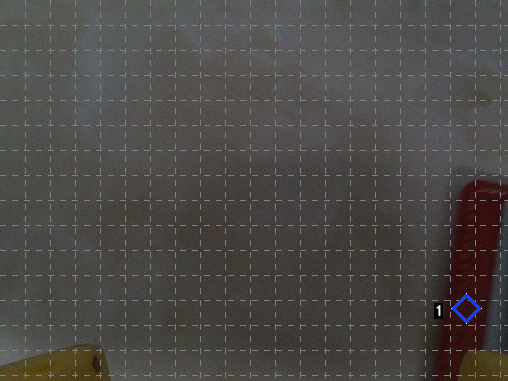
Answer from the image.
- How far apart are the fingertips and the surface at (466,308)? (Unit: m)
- roughly 0.067 m
